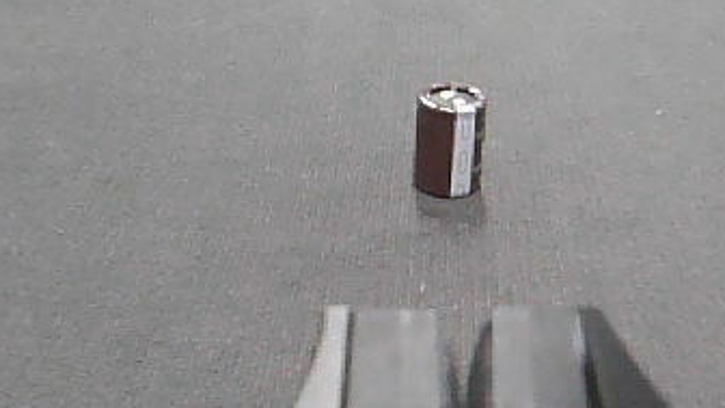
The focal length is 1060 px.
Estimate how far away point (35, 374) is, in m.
0.34
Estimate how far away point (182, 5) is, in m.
0.64
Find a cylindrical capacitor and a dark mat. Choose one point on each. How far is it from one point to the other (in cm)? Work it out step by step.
Cylindrical capacitor: at (454, 143), depth: about 44.6 cm
Dark mat: at (100, 156), depth: about 46.9 cm
Difference across the image: about 15.5 cm
Depth difference = 46.9 - 44.6 = 2.3 cm
Distance = sqrt(difference across the image^2 + depth difference^2) = sqrt(15.5^2 + 2.3^2) = 15.7 cm
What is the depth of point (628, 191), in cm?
47.8
